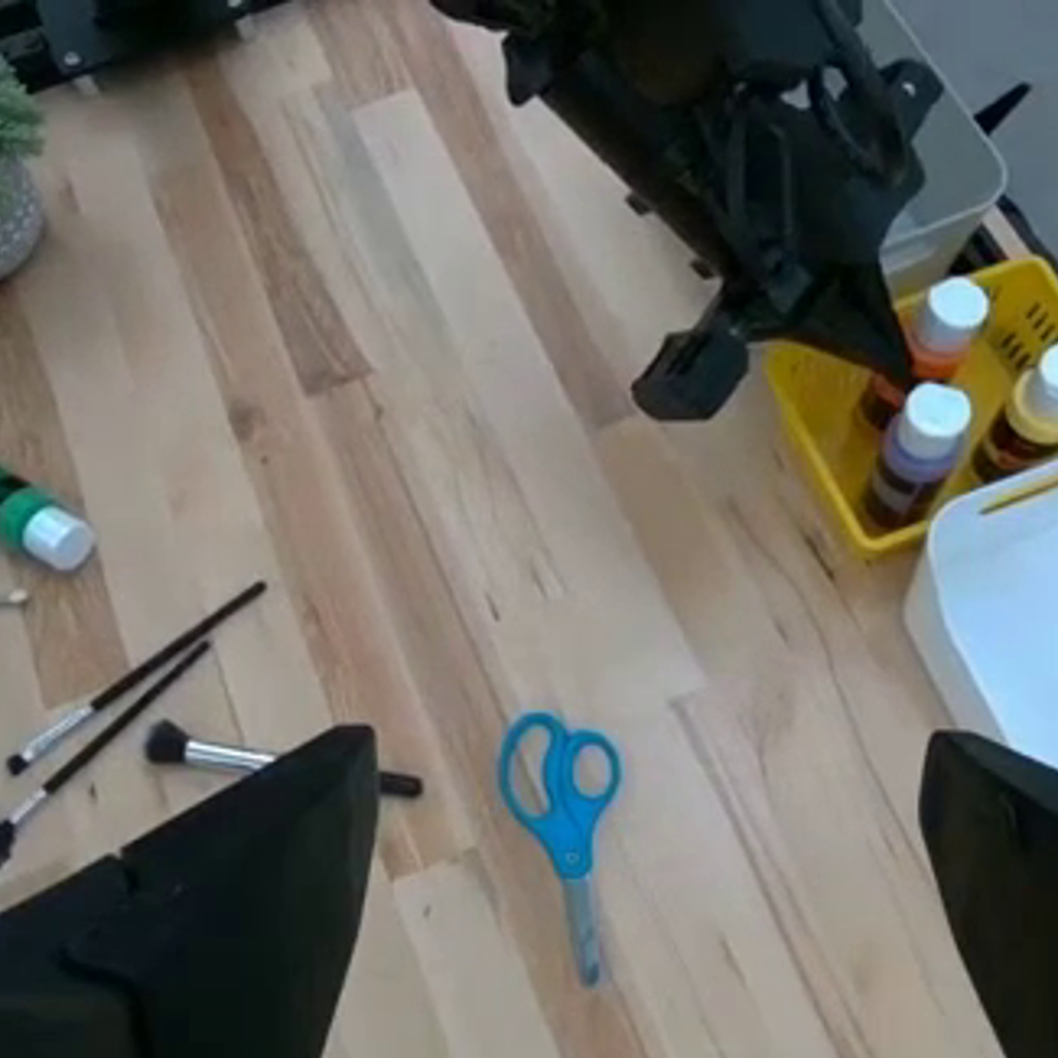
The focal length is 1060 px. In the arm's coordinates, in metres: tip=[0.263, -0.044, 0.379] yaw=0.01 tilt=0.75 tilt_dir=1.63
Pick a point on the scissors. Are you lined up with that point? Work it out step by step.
Scissors: at (564, 825)
Spot straight below the gripper: (623, 964)
Error right in the picture ≈ -0.025 m
Error up in the picture ≈ 0.061 m
Picture right, in the arm's axes = (cos(yaw), sin(yaw)) = (cos(0.01), sin(0.01)) = (1.000, 0.010)
Picture up, in the arm's axes = (-sin(yaw), cos(yaw)) = (-0.010, 1.000)
Move = error right × picture right + error up × picture up = -0.025 × (1.000, 0.010) + 0.061 × (-0.010, 1.000) = (-0.026, 0.061) m
New position = tip + move = (0.263, -0.044) + (-0.026, 0.061) = (0.237, 0.017) m
Distance to move = √((-0.026)² + 0.061²) = 0.066 m
Lined up (within 0.02 m)? 0.066 ≥ 0.02, so no
